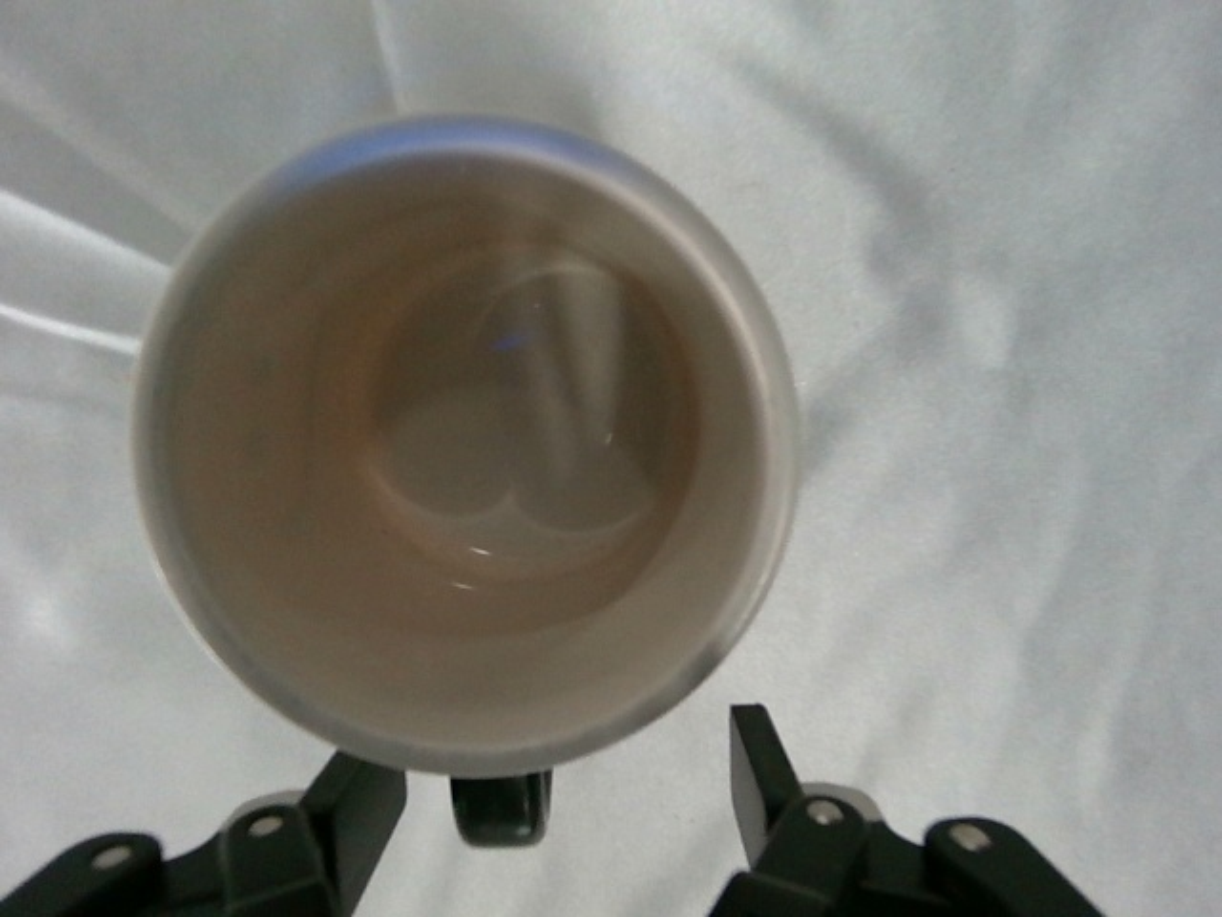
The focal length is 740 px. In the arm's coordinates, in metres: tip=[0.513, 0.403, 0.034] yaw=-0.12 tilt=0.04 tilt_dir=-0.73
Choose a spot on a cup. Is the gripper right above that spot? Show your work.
Cup: at (464, 438)
Spot straight below the gripper: (566, 730)
Offset right in the picture ≈ -0.024 m
Offset up in the picture ≈ 0.063 m
Picture right, in the arm's axes = (cos(yaw), sin(yaw)) = (cos(-0.12), sin(-0.12)) = (0.993, -0.120)
Picture up, in the arm's axes = (-sin(yaw), cos(yaw)) = (0.120, 0.993)
Move = offset right × picture right + offset up × picture up = -0.024 × (0.993, -0.120) + 0.063 × (0.120, 0.993) = (-0.016, 0.065) m
New position = tip + move = (0.513, 0.403) + (-0.016, 0.065) = (0.497, 0.468) m
Length of the move = √((-0.016)² + 0.065²) = 0.067 m
Lined up (within 0.02 m)? 0.067 ≥ 0.02, so no
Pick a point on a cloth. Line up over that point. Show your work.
Cloth: at (965, 195)
Spot straight below the gripper: (566, 730)
Offset right in the picture ≈ 0.103 m
Offset up in the picture ≈ 0.121 m
Picture right, in the arm's axes = (cos(yaw), sin(yaw)) = (cos(-0.12), sin(-0.12)) = (0.993, -0.120)
Picture up, in the arm's axes = (-sin(yaw), cos(yaw)) = (0.120, 0.993)
Move = offset right × picture right + offset up × picture up = 0.103 × (0.993, -0.120) + 0.121 × (0.120, 0.993) = (0.117, 0.108) m
New position = tip + move = (0.513, 0.403) + (0.117, 0.108) = (0.630, 0.511) m
Length of the move = √(0.117² + 0.108²) = 0.159 m
Lined up before moving (within 0.02 m)? 0.159 ≥ 0.02, so no
